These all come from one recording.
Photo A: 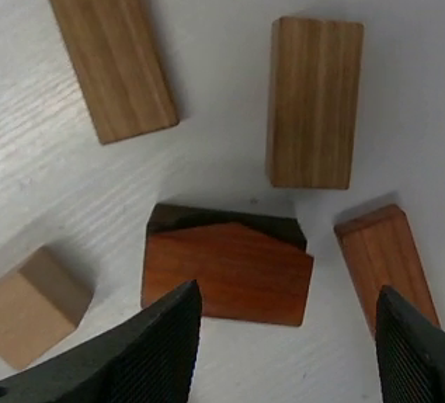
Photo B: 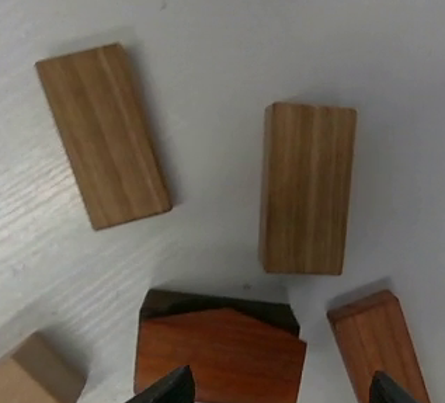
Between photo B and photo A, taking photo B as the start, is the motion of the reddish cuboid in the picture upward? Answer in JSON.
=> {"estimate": "yes"}
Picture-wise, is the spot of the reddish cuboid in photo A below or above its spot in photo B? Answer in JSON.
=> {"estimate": "above"}
